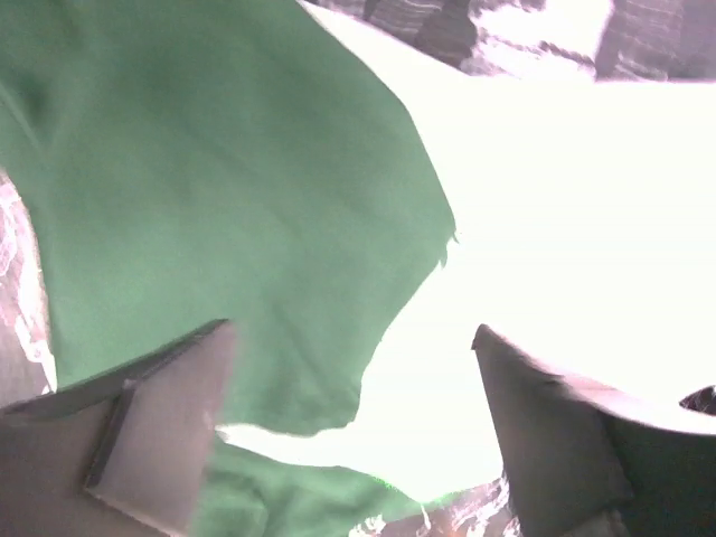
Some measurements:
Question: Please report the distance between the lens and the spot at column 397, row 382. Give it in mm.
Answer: 313mm.

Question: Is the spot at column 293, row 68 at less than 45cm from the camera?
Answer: Yes

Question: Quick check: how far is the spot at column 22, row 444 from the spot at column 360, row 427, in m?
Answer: Straight line: 0.289m.

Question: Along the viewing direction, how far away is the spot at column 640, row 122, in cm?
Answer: Maybe 26.8cm.

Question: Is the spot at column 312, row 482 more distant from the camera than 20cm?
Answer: Yes

